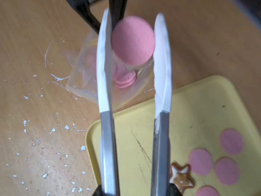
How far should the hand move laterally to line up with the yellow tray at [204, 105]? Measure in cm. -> Close to 14.2 centimetres right.
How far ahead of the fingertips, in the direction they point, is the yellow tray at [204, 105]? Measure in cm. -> That'd be 20.7 centimetres.
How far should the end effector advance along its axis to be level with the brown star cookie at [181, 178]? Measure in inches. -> 4.7 inches in the pointing direction.
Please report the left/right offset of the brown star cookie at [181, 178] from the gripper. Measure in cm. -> 8.5 centimetres right, roughly.
